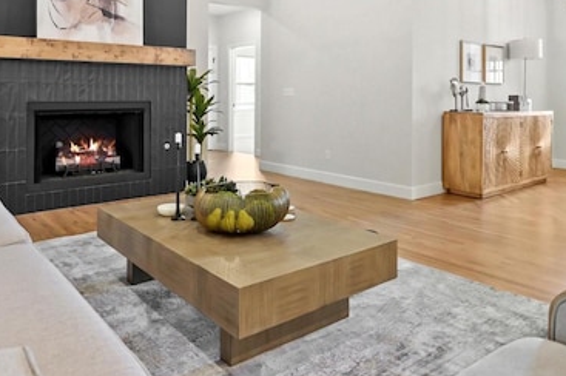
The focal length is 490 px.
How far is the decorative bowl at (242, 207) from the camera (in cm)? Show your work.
Edge pixels: (194, 208), (291, 208)
Real size: about 39.4 cm
Size in pixels = 291 - 194 = 97 px
Distance = focal length * real size / size in pixels = 490 * 39.4 / 97 = 199.0 cm
